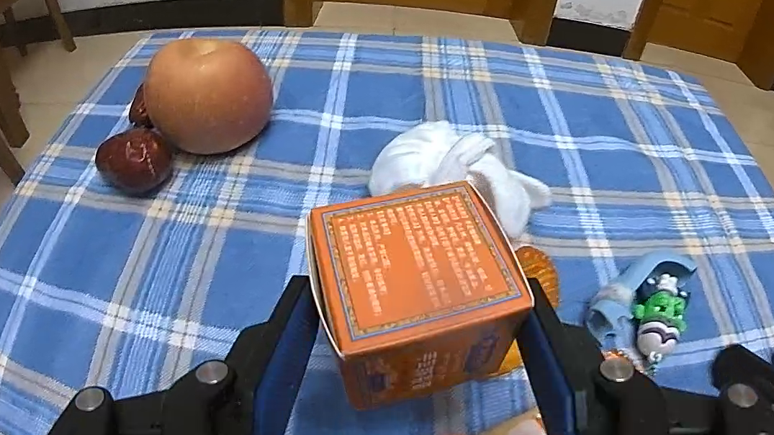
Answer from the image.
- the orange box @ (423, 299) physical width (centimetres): 5
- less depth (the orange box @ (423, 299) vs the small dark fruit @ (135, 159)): orange box
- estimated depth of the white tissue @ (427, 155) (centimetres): 20
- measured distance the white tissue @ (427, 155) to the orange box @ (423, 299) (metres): 0.11
